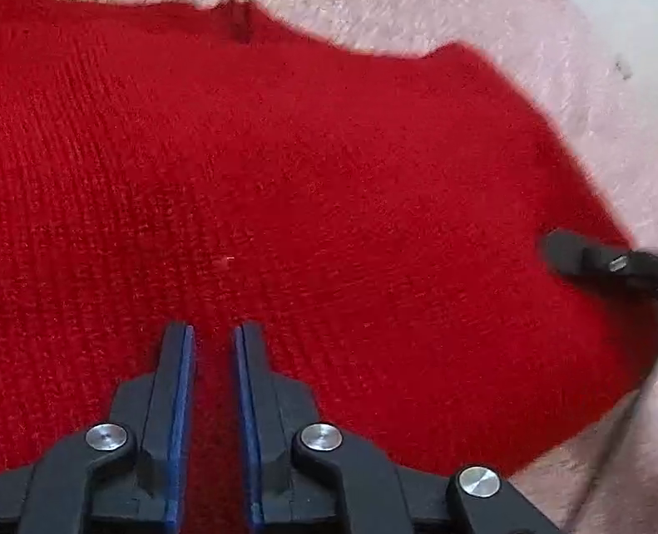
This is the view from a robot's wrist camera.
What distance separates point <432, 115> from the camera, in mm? 218 millimetres.
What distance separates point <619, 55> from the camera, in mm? 1390 millimetres.
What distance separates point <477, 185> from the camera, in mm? 202 millimetres.
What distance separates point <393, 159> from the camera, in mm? 182 millimetres.
